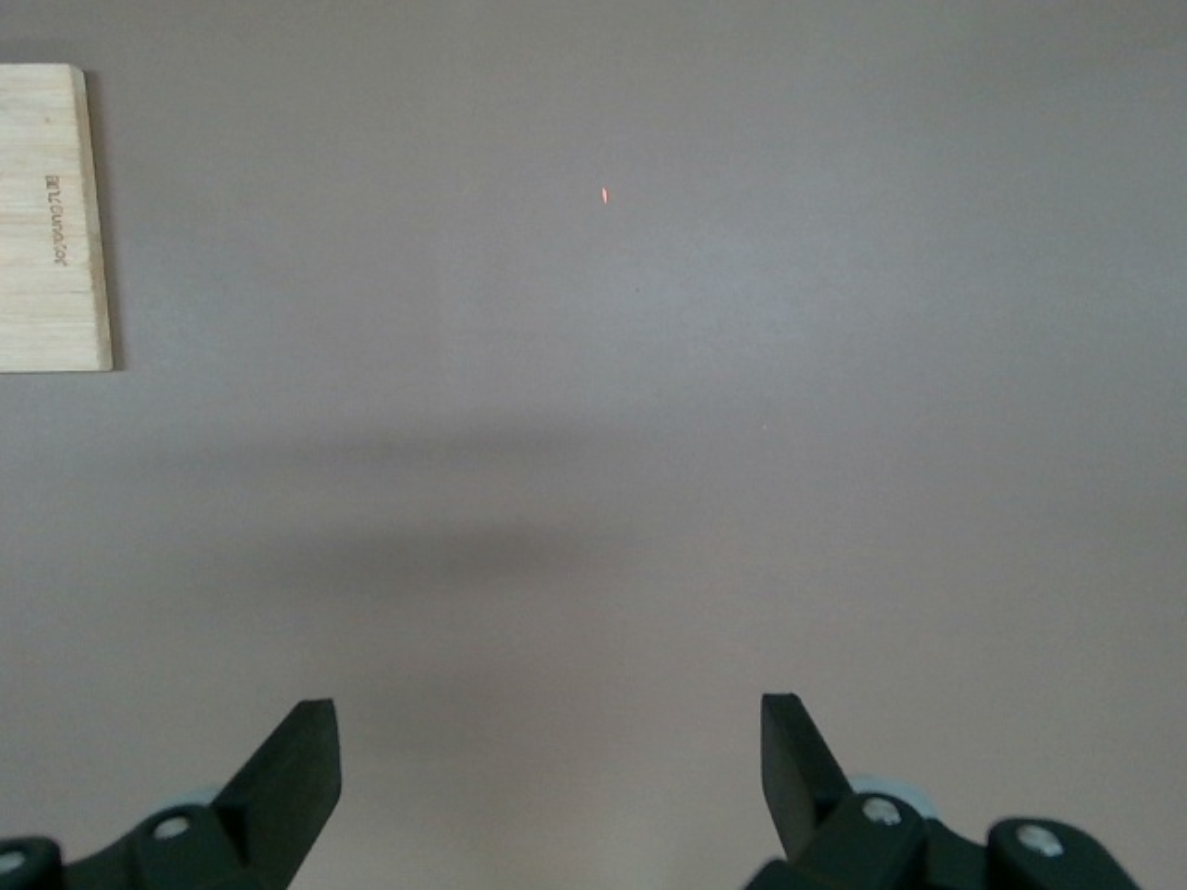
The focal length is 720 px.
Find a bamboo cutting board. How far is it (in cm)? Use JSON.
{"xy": [51, 249], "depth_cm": 57.8}
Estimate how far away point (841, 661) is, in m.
0.63
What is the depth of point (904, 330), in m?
0.60
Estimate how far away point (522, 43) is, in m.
0.57
